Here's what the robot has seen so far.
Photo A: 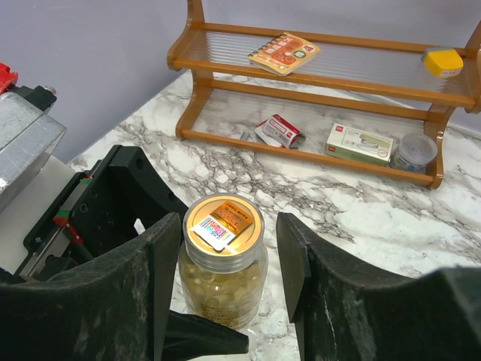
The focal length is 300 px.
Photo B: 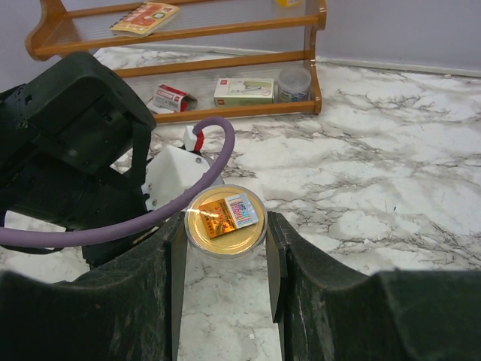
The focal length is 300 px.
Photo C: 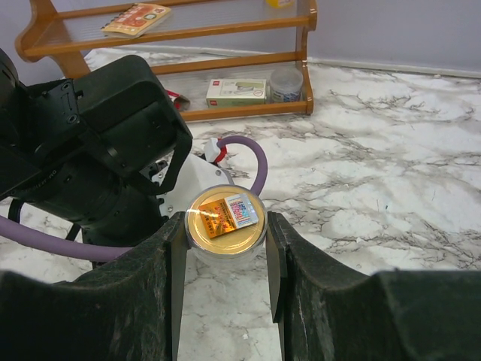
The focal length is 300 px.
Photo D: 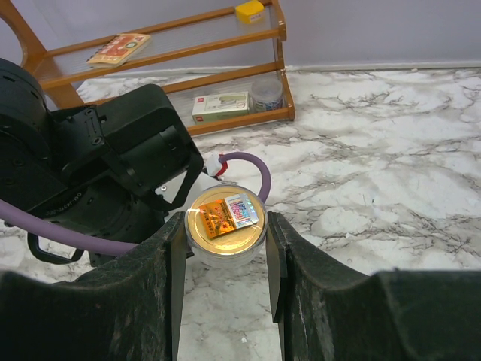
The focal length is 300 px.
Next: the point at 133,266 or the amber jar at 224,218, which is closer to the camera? point at 133,266
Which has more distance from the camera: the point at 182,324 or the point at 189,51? point at 189,51
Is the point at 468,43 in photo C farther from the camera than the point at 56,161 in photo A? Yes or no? Yes
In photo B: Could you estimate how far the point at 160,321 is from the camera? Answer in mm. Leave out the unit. 94
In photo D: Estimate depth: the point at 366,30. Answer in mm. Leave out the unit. 599
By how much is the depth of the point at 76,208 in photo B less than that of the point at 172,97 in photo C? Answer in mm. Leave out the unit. 327
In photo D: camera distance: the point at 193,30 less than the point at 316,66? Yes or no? Yes
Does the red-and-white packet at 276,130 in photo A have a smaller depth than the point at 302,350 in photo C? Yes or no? No
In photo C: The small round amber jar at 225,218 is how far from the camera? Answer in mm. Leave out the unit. 138
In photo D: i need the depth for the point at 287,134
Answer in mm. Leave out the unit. 549
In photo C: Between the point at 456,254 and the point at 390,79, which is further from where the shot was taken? point at 390,79
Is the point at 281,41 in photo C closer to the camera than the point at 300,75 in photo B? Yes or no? No
